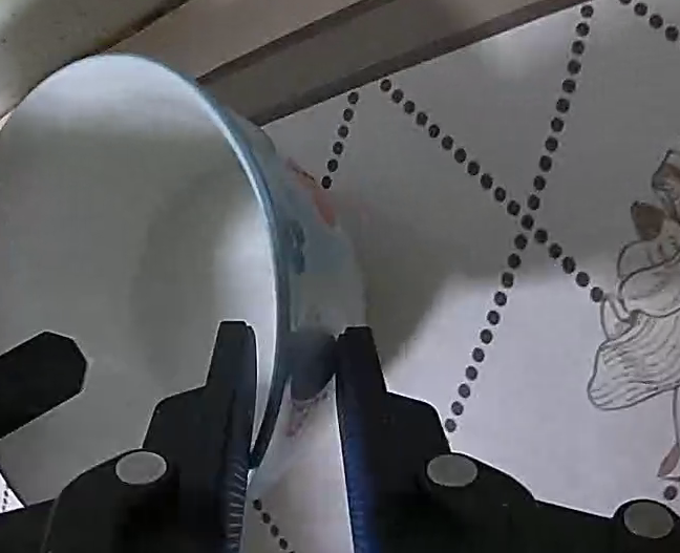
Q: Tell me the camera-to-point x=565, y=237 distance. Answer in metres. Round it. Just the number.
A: 0.14
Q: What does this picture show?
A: A black two-fingered gripper is at the rim of a pale bowl with a light blue edge, above a white surface patterned with dark dots and a line drawing.
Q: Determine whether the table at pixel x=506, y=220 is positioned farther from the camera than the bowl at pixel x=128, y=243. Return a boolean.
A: false
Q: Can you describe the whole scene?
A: A rounded, pale bowl with a blue rim and coloured decoration on its outside is tipped on its side between the jaws of a black gripper. Behind it is a white surface with crossing lines of dark dots and a sketched figure at the right. A pale strip with a darker edge runs along the top, and the bowl casts a soft shadow.
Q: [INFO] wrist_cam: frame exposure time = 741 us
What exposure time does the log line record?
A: The log line records an exposure time of 741 us.
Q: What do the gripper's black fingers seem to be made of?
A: They seem to be made of hard plastic.
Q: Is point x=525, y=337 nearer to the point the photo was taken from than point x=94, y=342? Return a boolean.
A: true
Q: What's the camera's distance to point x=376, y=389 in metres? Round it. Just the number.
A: 0.10
